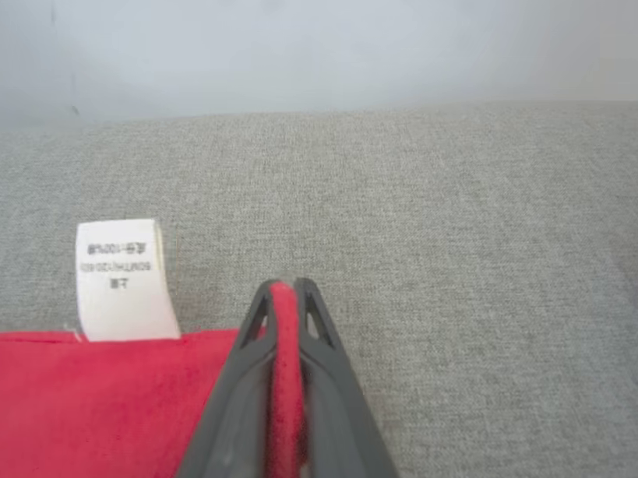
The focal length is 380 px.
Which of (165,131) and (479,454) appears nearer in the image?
(479,454)

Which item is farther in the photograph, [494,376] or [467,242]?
[467,242]

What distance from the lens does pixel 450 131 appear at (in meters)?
0.210

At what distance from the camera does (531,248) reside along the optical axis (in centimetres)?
15.3

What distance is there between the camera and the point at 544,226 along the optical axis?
16.1cm

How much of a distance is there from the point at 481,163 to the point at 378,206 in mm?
59

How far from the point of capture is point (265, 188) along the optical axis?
180 millimetres

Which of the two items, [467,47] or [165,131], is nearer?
[165,131]

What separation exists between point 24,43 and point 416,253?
38.6 cm

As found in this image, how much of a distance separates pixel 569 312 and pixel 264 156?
0.147m

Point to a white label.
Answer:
[125,279]

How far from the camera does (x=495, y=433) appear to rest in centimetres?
10.8

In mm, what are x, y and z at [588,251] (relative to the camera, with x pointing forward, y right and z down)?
(152, 105, 5)

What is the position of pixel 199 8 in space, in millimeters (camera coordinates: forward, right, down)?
(322, -97, -185)

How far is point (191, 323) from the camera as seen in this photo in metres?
0.131

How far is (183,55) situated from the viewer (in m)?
0.348

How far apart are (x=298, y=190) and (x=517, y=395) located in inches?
4.65

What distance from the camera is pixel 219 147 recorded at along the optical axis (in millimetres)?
204
